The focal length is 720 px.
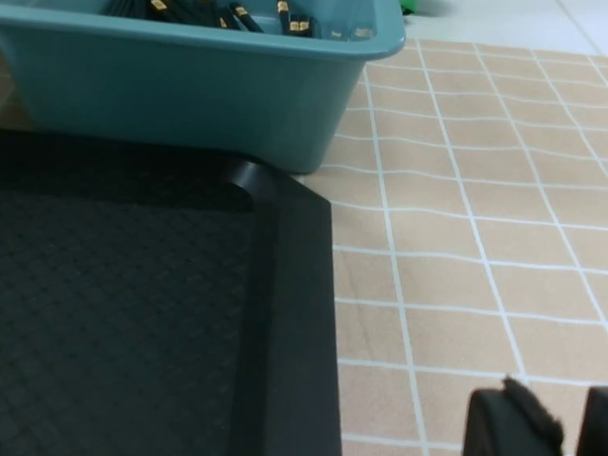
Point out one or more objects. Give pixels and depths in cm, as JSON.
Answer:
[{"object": "tiled counter", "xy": [517, 215], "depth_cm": 44.2}]

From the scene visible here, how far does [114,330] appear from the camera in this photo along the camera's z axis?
1.030ft

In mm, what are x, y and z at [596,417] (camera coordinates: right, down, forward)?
(42, 27, 104)

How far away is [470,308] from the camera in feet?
1.212

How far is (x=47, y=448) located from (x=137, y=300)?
0.086 meters

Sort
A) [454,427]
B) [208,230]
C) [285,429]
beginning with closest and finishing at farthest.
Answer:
[285,429]
[454,427]
[208,230]

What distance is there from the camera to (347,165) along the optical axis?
46.7 centimetres

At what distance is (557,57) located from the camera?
65.1cm

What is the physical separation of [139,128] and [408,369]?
20.9 cm

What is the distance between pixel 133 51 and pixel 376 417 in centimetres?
21.8

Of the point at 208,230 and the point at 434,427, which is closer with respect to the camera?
the point at 434,427

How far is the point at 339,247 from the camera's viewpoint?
1.304ft

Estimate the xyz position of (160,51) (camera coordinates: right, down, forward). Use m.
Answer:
(-0.073, -0.090, 0.370)

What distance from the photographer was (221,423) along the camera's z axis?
281 millimetres

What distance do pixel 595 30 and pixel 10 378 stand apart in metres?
0.642

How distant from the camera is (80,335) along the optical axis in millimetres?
309

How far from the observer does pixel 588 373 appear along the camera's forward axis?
343 mm

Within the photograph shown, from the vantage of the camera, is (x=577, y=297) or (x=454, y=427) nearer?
(x=454, y=427)
